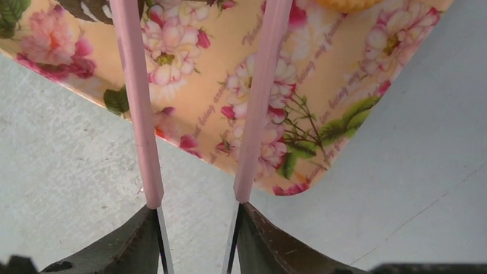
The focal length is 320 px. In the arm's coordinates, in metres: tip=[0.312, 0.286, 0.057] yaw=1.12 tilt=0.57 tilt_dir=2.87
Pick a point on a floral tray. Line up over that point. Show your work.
Floral tray: pixel (347, 52)
Spot straight below the gripper: (207, 170)
Offset right in the picture: about 0.072 m
Offset up in the picture: about 0.068 m
Picture right, in the arm's axes = (cos(yaw), sin(yaw)) = (cos(1.12), sin(1.12)) = (0.436, 0.900)
Picture up, in the arm's axes = (-sin(yaw), cos(yaw)) = (-0.900, 0.436)
Move = offset right * picture right + offset up * picture up = 0.072 * (0.436, 0.900) + 0.068 * (-0.900, 0.436) = (-0.030, 0.094) m
New position = tip + move = (0.312, 0.286) + (-0.030, 0.094) = (0.282, 0.380) m
Length of the move = sqrt((-0.030)^2 + 0.094^2) = 0.099 m
Lined up to begin with (within 0.02 m)? 0.099 >= 0.02, so no
